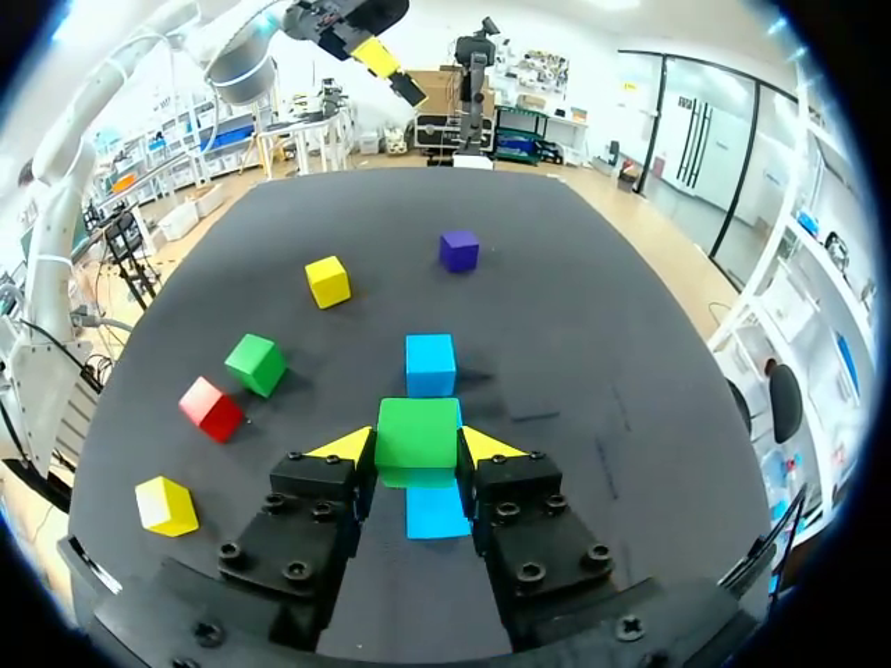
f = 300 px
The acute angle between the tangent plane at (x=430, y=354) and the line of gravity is 88°.
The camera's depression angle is 48°.
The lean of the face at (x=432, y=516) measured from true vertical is 88°.
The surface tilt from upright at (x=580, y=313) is 90°.
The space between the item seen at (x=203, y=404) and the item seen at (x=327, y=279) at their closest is 11 centimeters.
